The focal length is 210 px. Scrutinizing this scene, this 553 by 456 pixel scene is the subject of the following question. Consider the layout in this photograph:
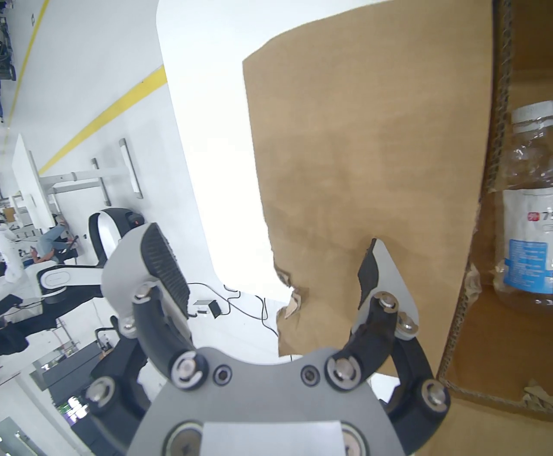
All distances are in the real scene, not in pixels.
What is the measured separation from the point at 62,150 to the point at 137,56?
6.388ft

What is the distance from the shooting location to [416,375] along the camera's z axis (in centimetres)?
6.8

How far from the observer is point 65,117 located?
77.76 inches

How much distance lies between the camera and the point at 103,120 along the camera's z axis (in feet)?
5.353

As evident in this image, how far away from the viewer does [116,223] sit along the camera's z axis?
160.0 cm

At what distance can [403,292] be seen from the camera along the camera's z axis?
9.1 centimetres

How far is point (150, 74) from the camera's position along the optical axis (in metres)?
1.232

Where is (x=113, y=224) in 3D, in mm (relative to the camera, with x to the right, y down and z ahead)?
(-1243, -41, 1610)

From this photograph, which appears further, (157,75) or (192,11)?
(157,75)

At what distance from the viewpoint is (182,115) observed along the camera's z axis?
1.210 feet

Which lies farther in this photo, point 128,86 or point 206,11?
point 128,86

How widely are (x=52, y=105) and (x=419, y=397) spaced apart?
11.243 ft

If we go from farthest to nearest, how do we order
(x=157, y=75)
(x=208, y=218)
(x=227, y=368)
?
(x=157, y=75), (x=208, y=218), (x=227, y=368)

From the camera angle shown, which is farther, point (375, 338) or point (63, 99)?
point (63, 99)

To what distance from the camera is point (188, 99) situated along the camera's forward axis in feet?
1.158

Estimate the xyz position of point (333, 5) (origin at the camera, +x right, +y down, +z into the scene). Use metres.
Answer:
(0.070, -0.240, 0.202)

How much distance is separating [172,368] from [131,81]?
6.154 feet

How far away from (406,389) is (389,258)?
0.059 meters

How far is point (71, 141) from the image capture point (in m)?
2.084

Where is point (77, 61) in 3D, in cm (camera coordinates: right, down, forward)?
(-162.9, -143.1, 156.9)

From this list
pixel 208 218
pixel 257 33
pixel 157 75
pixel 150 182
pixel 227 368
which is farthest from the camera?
pixel 150 182

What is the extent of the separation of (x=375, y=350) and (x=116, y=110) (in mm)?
2114

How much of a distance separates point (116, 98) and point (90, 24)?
0.624 m
